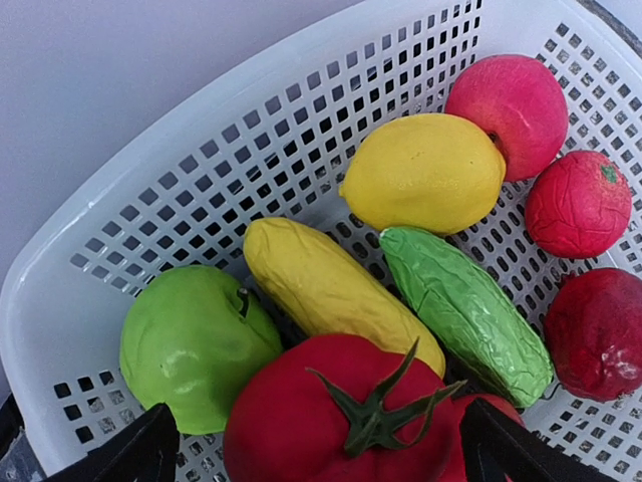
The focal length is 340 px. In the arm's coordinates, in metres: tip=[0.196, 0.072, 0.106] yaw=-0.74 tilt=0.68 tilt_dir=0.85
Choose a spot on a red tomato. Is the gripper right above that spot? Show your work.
Red tomato: pixel (286, 434)
Spot straight below the gripper: (320, 424)
Gap right in the picture ~ -0.009 m
Gap up in the picture ~ -0.002 m
Picture right, in the arm's axes = (cos(yaw), sin(yaw)) = (cos(-0.74), sin(-0.74)) = (0.738, -0.674)
Picture up, in the arm's axes = (-sin(yaw), cos(yaw)) = (0.674, 0.738)
Move = gap right * picture right + gap up * picture up = -0.009 * (0.738, -0.674) + (-0.002) * (0.674, 0.738) = (-0.008, 0.005) m
Goal = tip + move = (0.196, 0.072) + (-0.008, 0.005) = (0.188, 0.077) m
Distance to move = sqrt((-0.008)**2 + 0.005**2) = 0.009 m
Lined up (within 0.02 m)? 0.009 < 0.02, so yes
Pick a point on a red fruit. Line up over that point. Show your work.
Red fruit: pixel (594, 318)
Spot straight below the gripper: (320, 424)
Gap right in the picture ~ 0.131 m
Gap up in the picture ~ 0.022 m
Picture right, in the arm's axes = (cos(yaw), sin(yaw)) = (cos(-0.74), sin(-0.74)) = (0.738, -0.674)
Picture up, in the arm's axes = (-sin(yaw), cos(yaw)) = (0.674, 0.738)
Move = gap right * picture right + gap up * picture up = 0.131 * (0.738, -0.674) + 0.022 * (0.674, 0.738) = (0.112, -0.072) m
Goal = tip + move = (0.196, 0.072) + (0.112, -0.072) = (0.308, 0.000) m
Distance to move = sqrt(0.112**2 + (-0.072)**2) = 0.133 m
Lined up before moving (within 0.02 m)? 0.133 >= 0.02, so no
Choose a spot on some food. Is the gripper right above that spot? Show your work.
Food: pixel (199, 335)
Spot straight below the gripper: (320, 424)
Gap right in the picture ~ -0.047 m
Gap up in the picture ~ 0.026 m
Picture right, in the arm's axes = (cos(yaw), sin(yaw)) = (cos(-0.74), sin(-0.74)) = (0.738, -0.674)
Picture up, in the arm's axes = (-sin(yaw), cos(yaw)) = (0.674, 0.738)
Move = gap right * picture right + gap up * picture up = -0.047 * (0.738, -0.674) + 0.026 * (0.674, 0.738) = (-0.017, 0.051) m
Goal = tip + move = (0.196, 0.072) + (-0.017, 0.051) = (0.179, 0.123) m
Distance to move = sqrt((-0.017)**2 + 0.051**2) = 0.054 m
Lined up (within 0.02 m)? 0.054 >= 0.02, so no
